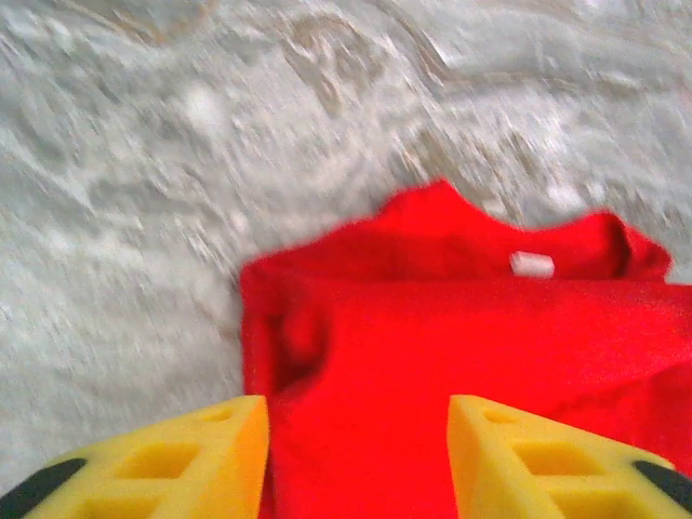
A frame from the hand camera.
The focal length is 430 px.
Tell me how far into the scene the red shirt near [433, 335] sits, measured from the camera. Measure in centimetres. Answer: Approximately 17 cm.
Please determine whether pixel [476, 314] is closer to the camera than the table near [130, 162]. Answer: Nope.
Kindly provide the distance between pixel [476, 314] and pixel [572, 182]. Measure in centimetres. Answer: Approximately 14 cm.
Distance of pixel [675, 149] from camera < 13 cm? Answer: Nope.
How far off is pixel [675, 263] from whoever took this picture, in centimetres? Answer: Approximately 31 cm.
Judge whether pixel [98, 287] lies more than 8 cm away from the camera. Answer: Yep.
